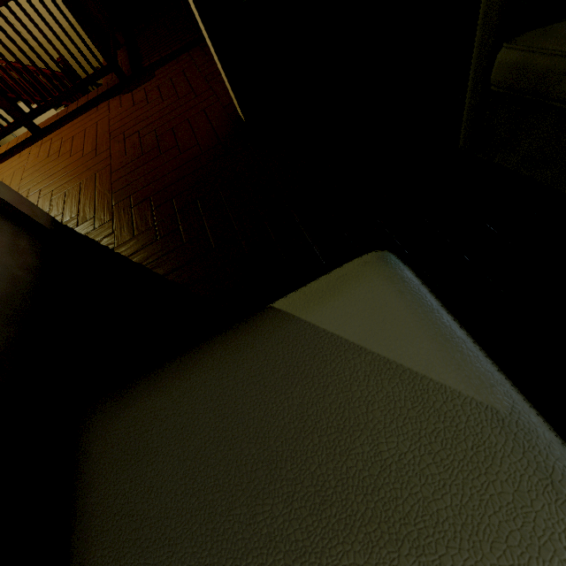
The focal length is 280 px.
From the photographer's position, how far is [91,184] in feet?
7.17

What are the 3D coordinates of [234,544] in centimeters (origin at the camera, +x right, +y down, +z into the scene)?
(-8, 44, 48)

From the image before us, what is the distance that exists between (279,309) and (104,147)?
2662 millimetres

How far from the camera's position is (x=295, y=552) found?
448 millimetres

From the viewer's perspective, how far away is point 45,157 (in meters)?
2.79

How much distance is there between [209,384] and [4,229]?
1908mm

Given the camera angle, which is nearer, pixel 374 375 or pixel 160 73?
pixel 374 375

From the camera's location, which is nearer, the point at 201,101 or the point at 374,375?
the point at 374,375

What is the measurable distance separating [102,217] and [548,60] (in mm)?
2220

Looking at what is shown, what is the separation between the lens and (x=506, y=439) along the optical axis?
1.43 feet

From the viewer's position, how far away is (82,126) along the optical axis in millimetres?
2895

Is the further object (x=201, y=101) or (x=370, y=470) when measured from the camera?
(x=201, y=101)

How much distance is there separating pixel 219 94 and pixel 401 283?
2.35m

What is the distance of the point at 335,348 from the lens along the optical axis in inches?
23.1

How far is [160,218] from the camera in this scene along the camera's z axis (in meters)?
1.67

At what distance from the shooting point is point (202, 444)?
22.7 inches

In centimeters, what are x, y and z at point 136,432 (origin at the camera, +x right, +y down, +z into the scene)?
(-33, 34, 63)

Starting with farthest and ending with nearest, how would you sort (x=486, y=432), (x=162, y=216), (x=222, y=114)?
(x=222, y=114), (x=162, y=216), (x=486, y=432)

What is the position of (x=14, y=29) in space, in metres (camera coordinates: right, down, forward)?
(-2.54, -2.40, 2.68)

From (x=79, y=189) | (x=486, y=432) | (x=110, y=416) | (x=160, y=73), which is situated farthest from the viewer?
(x=160, y=73)

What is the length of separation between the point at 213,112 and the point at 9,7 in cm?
236

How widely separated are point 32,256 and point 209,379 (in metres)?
1.84

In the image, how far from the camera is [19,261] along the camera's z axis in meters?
1.67
